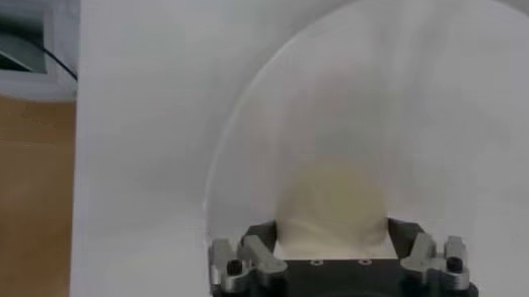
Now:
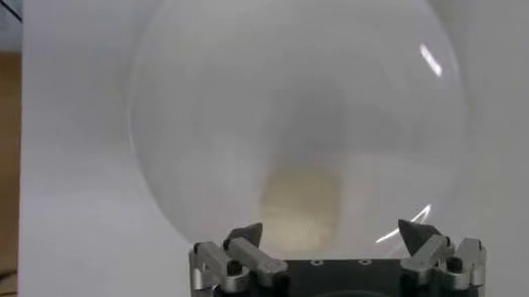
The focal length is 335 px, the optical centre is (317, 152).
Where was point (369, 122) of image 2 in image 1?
[498, 215]
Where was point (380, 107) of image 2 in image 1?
[512, 196]
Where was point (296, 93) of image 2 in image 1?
[408, 186]
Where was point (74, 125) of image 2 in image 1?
[135, 241]
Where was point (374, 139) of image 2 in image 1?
[505, 237]
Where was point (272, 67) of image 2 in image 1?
[378, 155]
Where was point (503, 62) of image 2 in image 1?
out of view
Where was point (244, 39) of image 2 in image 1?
[345, 122]
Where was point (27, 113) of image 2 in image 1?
[81, 229]
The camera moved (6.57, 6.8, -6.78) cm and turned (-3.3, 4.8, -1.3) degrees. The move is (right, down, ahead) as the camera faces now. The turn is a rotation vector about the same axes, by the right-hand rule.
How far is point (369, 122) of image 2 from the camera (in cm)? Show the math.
In image 1: (498, 215)
Lens distortion: small
With the camera's turn undone = (498, 215) rotated by (3.3, -4.8, 1.3) degrees = (461, 197)
Shift in x = 461 − 369 = 92 px
Pixels from centre = 461 − 317 = 144 px
Depth = (focal length × move right − pixels from centre × move ahead) / shift = (335 × 6.57 − 144 × (-6.78)) / 92 = (2200.95 − (-976.32)) / 92 = 3177.27 / 92 = 34.5 cm
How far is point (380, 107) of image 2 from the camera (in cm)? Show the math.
In image 1: (512, 196)
Lens distortion: small
With the camera's turn undone = (512, 196) rotated by (3.3, -4.8, 1.3) degrees = (474, 179)
Shift in x = 474 − 380 = 94 px
Pixels from centre = 474 − 317 = 157 px
Depth = (focal length × move right − pixels from centre × move ahead) / shift = (335 × 6.57 − 157 × (-6.78)) / 94 = (2200.95 − (-1064.46)) / 94 = 3265.41 / 94 = 34.7 cm
